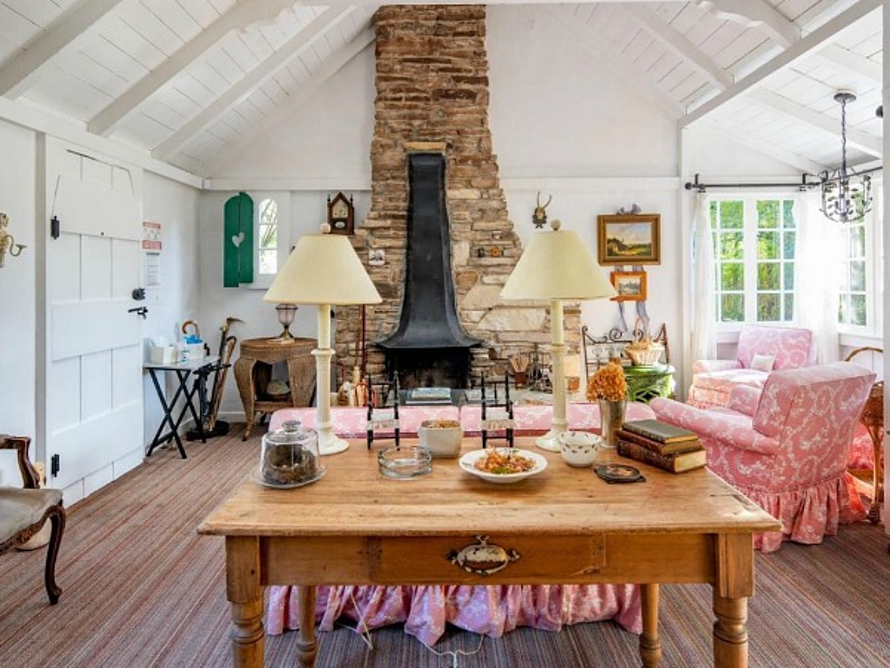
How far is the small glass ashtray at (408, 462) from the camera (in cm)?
163.4
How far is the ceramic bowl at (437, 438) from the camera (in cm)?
177.1
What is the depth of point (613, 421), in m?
1.841
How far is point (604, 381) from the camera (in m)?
1.824
